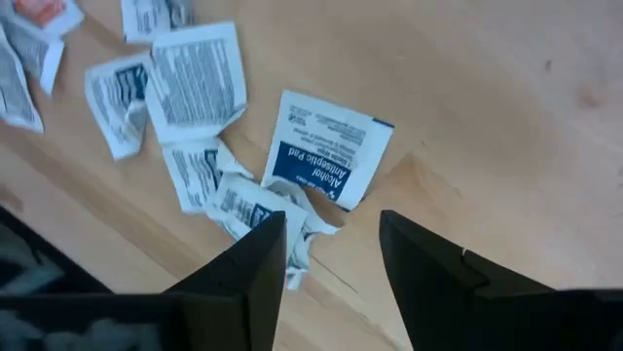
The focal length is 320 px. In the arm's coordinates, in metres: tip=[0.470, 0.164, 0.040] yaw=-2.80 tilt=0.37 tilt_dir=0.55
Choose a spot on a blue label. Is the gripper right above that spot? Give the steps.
Blue label: at (326, 161)
Spot straight below the gripper: (363, 181)
Gap right in the image ≈ -0.017 m
Gap up in the image ≈ 0.008 m
Image right, in the arm's axes = (cos(yaw), sin(yaw)) = (cos(-2.80), sin(-2.80)) = (-0.942, -0.335)
Image up, in the arm's axes = (-sin(yaw), cos(yaw)) = (0.335, -0.942)
Move = gap right × image right + gap up × image up = -0.017 × (-0.942, -0.335) + 0.008 × (0.335, -0.942) = (0.019, -0.002) m
New position = tip + move = (0.470, 0.164) + (0.019, -0.002) = (0.489, 0.162) m
Distance to move = √(0.019² + (-0.002)²) = 0.019 m
Lined up (within 0.02 m)? 0.019 < 0.02, so yes
